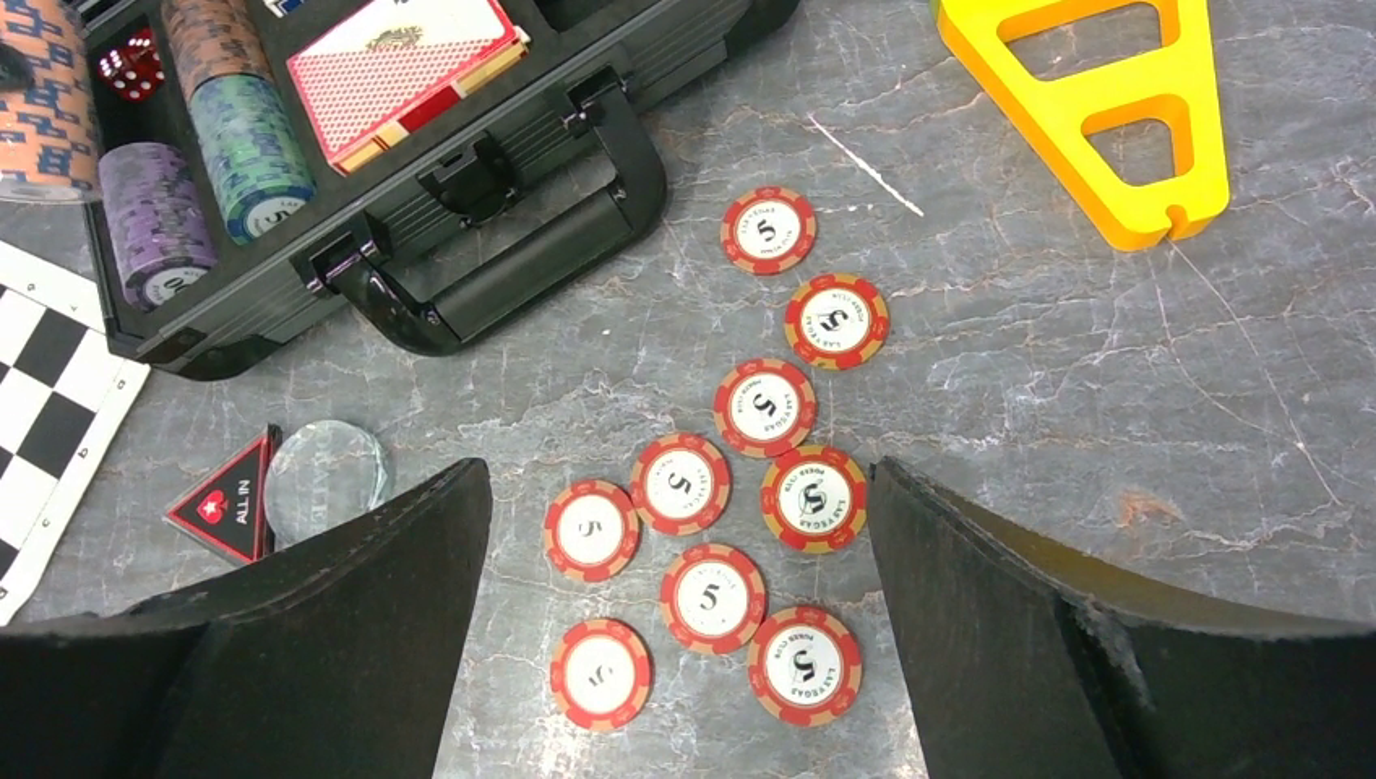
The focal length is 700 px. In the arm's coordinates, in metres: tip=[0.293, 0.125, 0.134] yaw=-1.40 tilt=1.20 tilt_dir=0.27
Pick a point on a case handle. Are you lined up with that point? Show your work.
Case handle: at (432, 328)
Going straight down, the gripper lands at: (756, 530)
Offset right in the picture ~ -0.132 m
Offset up in the picture ~ 0.084 m
Picture right, in the arm's axes = (cos(yaw), sin(yaw)) = (cos(-1.40), sin(-1.40)) = (0.170, -0.985)
Picture up, in the arm's axes = (-sin(yaw), cos(yaw)) = (0.985, 0.170)
Move = offset right * picture right + offset up * picture up = -0.132 * (0.170, -0.985) + 0.084 * (0.985, 0.170) = (0.060, 0.144) m
New position = tip + move = (0.293, 0.125) + (0.060, 0.144) = (0.353, 0.269) m
Distance to move = sqrt(0.060**2 + 0.144**2) = 0.156 m
Lined up (within 0.02 m)? 0.156 >= 0.02, so no
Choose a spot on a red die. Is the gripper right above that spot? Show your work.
Red die: at (130, 64)
Going straight down, the gripper lands at: (756, 530)
Offset right in the picture ~ -0.307 m
Offset up in the picture ~ 0.235 m
Picture right, in the arm's axes = (cos(yaw), sin(yaw)) = (cos(-1.40), sin(-1.40)) = (0.170, -0.985)
Picture up, in the arm's axes = (-sin(yaw), cos(yaw)) = (0.985, 0.170)
Move = offset right * picture right + offset up * picture up = -0.307 * (0.170, -0.985) + 0.235 * (0.985, 0.170) = (0.179, 0.342) m
New position = tip + move = (0.293, 0.125) + (0.179, 0.342) = (0.472, 0.467) m
Distance to move = sqrt(0.179**2 + 0.342**2) = 0.386 m
Lined up (within 0.02 m)? 0.386 >= 0.02, so no
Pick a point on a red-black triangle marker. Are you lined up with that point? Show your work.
Red-black triangle marker: at (216, 512)
Going straight down, the gripper lands at: (756, 530)
Offset right in the picture ~ -0.246 m
Offset up in the picture ~ 0.012 m
Picture right, in the arm's axes = (cos(yaw), sin(yaw)) = (cos(-1.40), sin(-1.40)) = (0.170, -0.985)
Picture up, in the arm's axes = (-sin(yaw), cos(yaw)) = (0.985, 0.170)
Move = offset right * picture right + offset up * picture up = -0.246 * (0.170, -0.985) + 0.012 * (0.985, 0.170) = (-0.030, 0.244) m
New position = tip + move = (0.293, 0.125) + (-0.030, 0.244) = (0.263, 0.369) m
Distance to move = sqrt((-0.030)**2 + 0.244**2) = 0.246 m
Lined up (within 0.02 m)? 0.246 >= 0.02, so no
